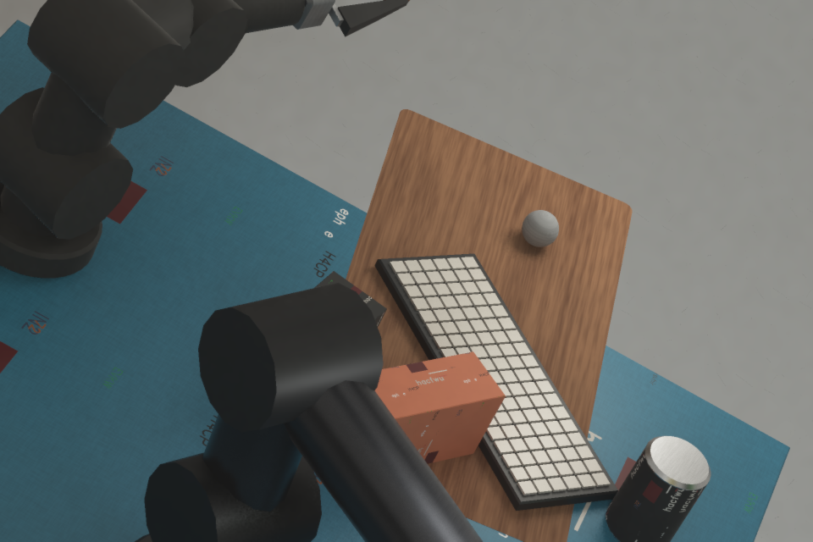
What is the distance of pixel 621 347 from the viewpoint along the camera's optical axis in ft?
13.949

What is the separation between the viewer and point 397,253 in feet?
10.370

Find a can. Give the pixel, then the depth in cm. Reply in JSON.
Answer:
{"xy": [658, 491], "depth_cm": 289.2}

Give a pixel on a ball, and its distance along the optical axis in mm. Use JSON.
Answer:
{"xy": [540, 228], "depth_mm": 3234}

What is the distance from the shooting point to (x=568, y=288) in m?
3.230

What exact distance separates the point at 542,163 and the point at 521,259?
1.294 meters

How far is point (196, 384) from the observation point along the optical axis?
9.475ft

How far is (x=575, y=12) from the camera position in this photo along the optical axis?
487.5cm

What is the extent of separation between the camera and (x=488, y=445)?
2.963 meters

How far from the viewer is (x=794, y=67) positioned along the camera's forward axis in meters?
5.009

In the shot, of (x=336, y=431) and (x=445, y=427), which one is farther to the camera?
(x=445, y=427)

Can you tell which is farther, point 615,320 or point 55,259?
point 615,320

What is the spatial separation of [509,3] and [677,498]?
6.716 ft

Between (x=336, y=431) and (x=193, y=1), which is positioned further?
(x=193, y=1)

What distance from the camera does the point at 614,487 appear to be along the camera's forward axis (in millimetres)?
2989

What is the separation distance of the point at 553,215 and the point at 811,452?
1.132 metres

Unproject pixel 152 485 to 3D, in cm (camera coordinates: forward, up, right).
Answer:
(255.4, -19.4, -23.0)

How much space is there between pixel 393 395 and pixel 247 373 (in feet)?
1.480

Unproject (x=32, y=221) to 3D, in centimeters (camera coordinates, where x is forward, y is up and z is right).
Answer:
(289.7, 5.1, -38.3)
